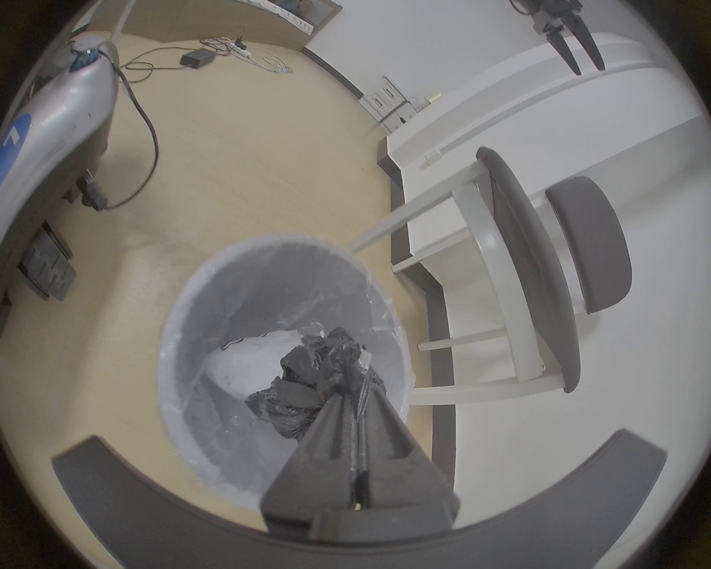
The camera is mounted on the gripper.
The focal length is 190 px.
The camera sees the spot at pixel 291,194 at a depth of 0.51 m.
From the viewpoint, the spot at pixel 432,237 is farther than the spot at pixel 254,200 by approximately 0.27 m.
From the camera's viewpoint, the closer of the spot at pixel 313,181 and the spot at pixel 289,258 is the spot at pixel 289,258.
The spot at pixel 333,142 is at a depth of 0.83 m.
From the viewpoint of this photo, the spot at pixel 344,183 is 0.74 m away.
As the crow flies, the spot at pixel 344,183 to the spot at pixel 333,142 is 0.32 m.
